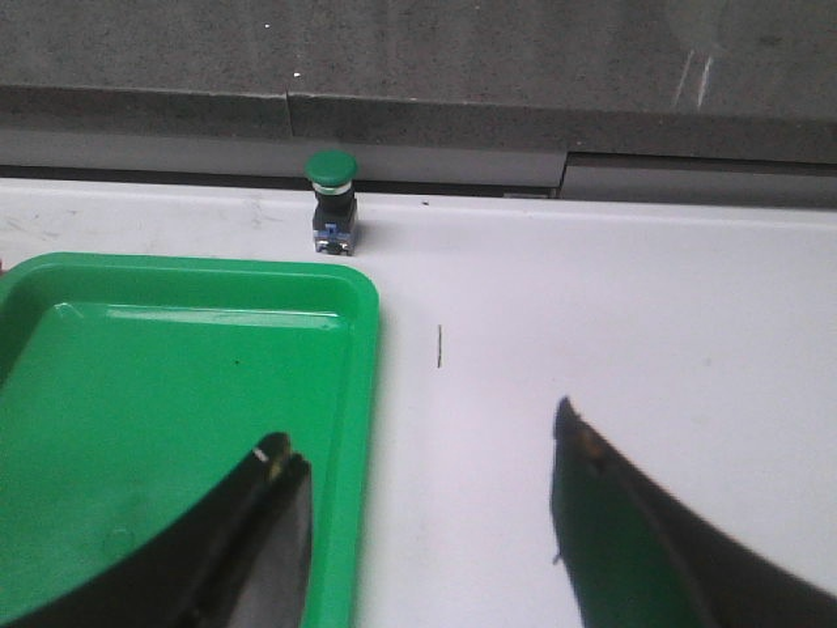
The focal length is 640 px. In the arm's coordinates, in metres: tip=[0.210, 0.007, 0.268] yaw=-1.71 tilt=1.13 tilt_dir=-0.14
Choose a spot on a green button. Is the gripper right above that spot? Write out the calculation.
Green button: pixel (330, 169)
Going straight down, the gripper lands: below the picture
Error right in the picture ≈ -0.066 m
Error up in the picture ≈ 0.334 m
Picture right, in the arm's axes = (cos(yaw), sin(yaw)) = (cos(-1.71), sin(-1.71)) = (-0.139, -0.990)
Picture up, in the arm's axes = (-sin(yaw), cos(yaw)) = (0.990, -0.139)
Move = error right · picture right + error up · picture up = -0.066 · (-0.139, -0.990) + 0.334 · (0.990, -0.139) = (0.340, 0.019) m
New position = tip + move = (0.210, 0.007) + (0.340, 0.019) = (0.550, 0.026) m
Length of the move = √(0.340² + 0.019²) = 0.341 m
Lined up (within 0.02 m)? 0.341 ≥ 0.02, so no
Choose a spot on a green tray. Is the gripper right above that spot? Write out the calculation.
Green tray: pixel (149, 366)
Going straight down, the gripper lands: below the picture
Error right in the picture ≈ -0.184 m
Error up in the picture ≈ 0.211 m
Picture right, in the arm's axes = (cos(yaw), sin(yaw)) = (cos(-1.71), sin(-1.71)) = (-0.139, -0.990)
Picture up, in the arm's axes = (-sin(yaw), cos(yaw)) = (0.990, -0.139)
Move = error right · picture right + error up · picture up = -0.184 · (-0.139, -0.990) + 0.211 · (0.990, -0.139) = (0.234, 0.153) m
New position = tip + move = (0.210, 0.007) + (0.234, 0.153) = (0.444, 0.160) m
Length of the move = √(0.234² + 0.153²) = 0.280 m
Lined up (within 0.02 m)? 0.280 ≥ 0.02, so no
